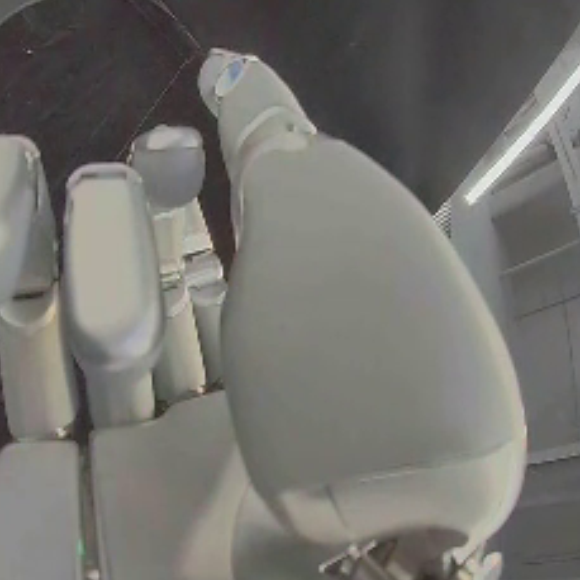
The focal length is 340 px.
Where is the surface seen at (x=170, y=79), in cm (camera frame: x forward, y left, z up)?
(78.8, 31.7, 43.6)

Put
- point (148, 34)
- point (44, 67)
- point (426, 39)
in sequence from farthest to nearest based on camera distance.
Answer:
point (426, 39), point (148, 34), point (44, 67)

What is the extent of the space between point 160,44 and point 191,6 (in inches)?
5.76

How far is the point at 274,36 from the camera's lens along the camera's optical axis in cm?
88.1

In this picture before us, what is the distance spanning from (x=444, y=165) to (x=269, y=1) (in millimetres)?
812

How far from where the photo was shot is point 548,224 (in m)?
2.396

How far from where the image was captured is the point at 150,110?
751 mm

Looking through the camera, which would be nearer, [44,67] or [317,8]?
[44,67]

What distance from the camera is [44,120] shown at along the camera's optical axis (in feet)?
1.892

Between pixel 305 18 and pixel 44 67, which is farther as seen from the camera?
pixel 305 18

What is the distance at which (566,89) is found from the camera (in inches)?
65.69

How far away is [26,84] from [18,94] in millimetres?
26

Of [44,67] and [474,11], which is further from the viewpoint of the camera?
[474,11]

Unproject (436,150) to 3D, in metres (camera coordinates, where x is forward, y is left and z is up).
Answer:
(1.155, -0.552, 0.389)

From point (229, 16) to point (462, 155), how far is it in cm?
94.1

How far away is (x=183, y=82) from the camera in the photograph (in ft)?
2.678

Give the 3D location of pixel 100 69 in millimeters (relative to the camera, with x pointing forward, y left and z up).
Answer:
(652, 455, 400)

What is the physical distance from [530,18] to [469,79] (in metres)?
0.293

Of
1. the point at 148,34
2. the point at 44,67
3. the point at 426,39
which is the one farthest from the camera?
the point at 426,39

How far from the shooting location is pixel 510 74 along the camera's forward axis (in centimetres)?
96.9

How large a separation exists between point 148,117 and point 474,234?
2.467 m

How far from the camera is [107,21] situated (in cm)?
64.8

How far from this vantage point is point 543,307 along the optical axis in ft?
7.964
